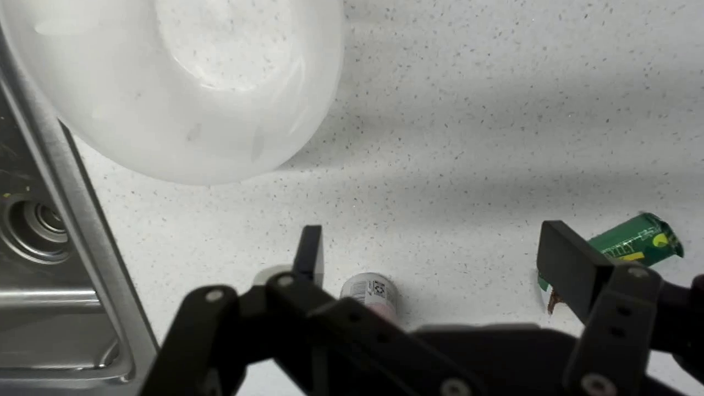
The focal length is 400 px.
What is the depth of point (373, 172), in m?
0.353
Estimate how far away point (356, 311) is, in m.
0.092
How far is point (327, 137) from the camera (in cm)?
34.2
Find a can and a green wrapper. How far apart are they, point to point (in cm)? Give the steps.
Can: at (362, 287), depth ~ 37.8 cm
Green wrapper: at (640, 242), depth ~ 34.4 cm
Offset across the image ~ 24.2 cm
Depth offset = 37.8 - 34.4 = 3.4 cm
Total distance = sqrt(offset across the image**2 + depth offset**2) = sqrt(24.2**2 + 3.4**2) = 24.4 cm
